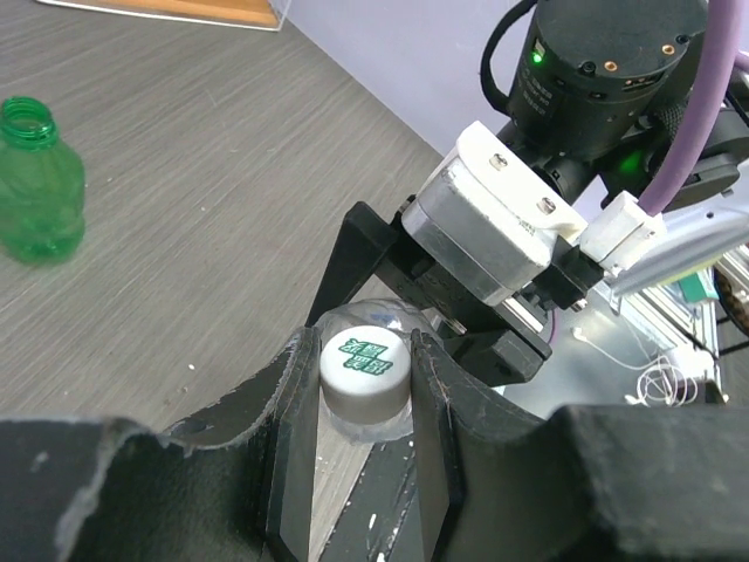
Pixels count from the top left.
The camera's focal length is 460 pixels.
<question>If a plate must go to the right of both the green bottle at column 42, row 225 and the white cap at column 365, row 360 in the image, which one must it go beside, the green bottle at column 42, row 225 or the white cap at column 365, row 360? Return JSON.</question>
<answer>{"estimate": "the white cap"}</answer>
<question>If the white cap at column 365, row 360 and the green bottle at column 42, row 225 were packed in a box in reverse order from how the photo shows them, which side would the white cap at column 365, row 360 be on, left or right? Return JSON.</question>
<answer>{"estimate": "left"}</answer>
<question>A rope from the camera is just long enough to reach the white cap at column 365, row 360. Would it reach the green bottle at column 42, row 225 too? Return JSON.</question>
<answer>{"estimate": "no"}</answer>
